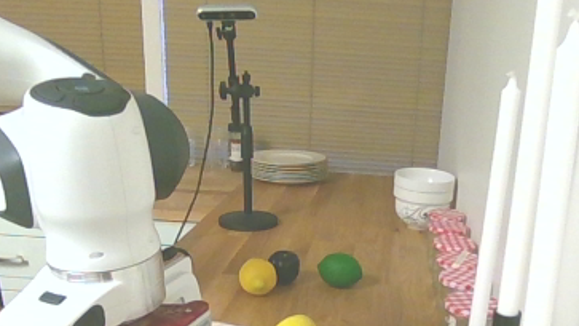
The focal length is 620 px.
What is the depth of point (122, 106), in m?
0.443
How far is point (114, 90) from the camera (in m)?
0.449
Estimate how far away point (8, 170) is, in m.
0.460
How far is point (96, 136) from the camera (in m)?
0.429
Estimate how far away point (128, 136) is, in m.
0.445
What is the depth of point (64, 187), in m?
0.435
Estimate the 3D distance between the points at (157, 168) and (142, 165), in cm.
10.1
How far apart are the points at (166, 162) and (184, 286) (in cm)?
11.4
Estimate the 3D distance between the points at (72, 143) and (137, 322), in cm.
15.5
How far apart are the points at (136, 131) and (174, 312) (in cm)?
18.7
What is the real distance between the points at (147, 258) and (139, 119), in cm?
10.6
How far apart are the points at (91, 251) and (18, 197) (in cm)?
7.2
